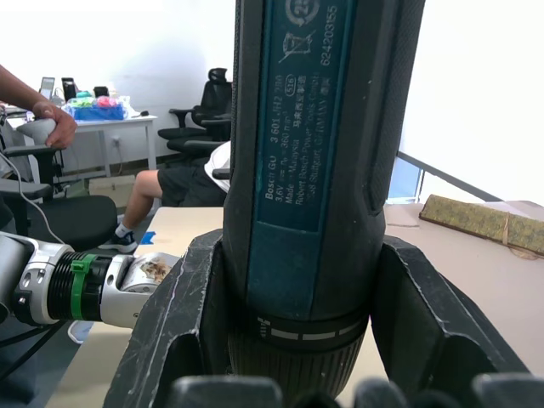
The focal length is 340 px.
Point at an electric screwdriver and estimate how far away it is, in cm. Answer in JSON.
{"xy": [324, 65], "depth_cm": 5.8}
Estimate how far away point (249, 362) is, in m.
0.082
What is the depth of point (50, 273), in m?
0.284
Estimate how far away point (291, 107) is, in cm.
6.0
